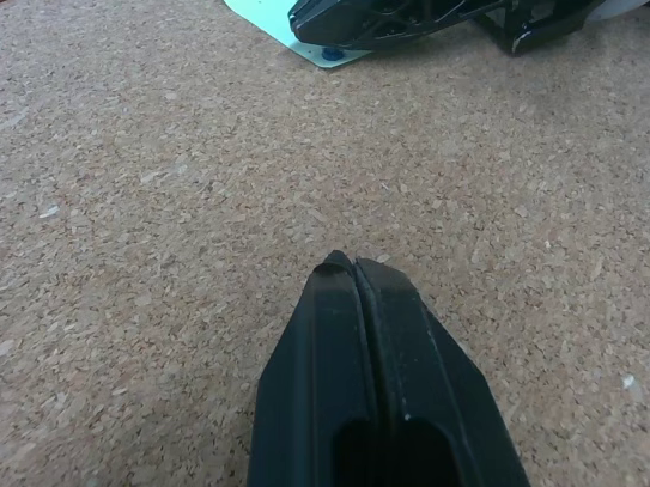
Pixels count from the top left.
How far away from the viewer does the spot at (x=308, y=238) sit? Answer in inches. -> 4
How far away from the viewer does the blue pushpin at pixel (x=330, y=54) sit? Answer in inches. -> 6
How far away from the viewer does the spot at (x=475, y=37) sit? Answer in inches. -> 7
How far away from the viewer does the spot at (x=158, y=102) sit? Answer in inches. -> 6
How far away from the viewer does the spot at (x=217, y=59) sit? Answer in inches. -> 6
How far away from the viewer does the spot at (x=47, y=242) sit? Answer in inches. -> 4
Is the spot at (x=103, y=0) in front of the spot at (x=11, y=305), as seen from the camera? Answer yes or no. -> No
